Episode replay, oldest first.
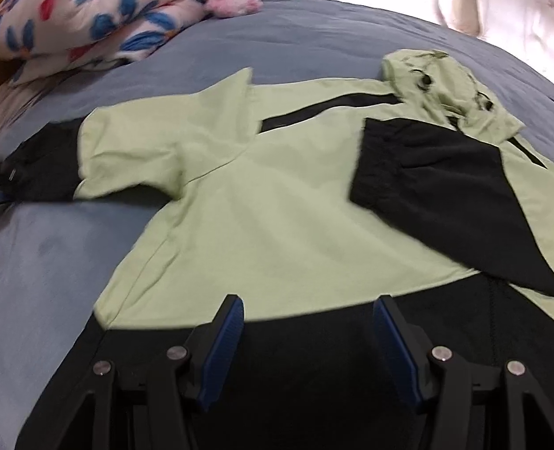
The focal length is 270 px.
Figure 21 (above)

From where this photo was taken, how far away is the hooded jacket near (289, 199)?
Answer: about 206 mm
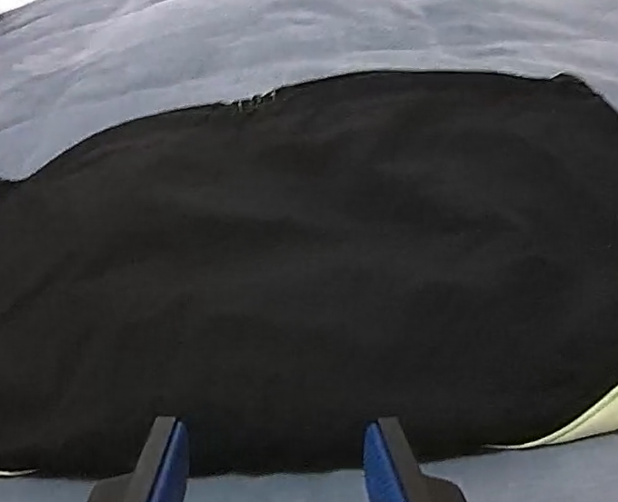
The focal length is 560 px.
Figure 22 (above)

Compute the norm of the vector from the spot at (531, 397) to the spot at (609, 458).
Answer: about 47 mm
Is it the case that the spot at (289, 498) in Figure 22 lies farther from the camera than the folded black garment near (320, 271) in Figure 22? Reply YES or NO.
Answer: NO
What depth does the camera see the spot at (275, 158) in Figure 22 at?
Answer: about 375 mm
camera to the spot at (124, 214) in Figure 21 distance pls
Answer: about 212 mm
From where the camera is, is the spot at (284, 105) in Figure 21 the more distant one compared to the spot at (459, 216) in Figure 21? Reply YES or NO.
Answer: YES
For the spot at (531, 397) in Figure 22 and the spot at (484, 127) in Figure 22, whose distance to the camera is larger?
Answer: the spot at (484, 127) in Figure 22
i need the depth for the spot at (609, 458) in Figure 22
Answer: about 205 mm
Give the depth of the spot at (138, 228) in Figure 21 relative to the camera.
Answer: about 203 mm
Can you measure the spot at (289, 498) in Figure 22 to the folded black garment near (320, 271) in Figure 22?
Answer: about 116 mm
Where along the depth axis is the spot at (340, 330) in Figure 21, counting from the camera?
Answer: about 147 mm
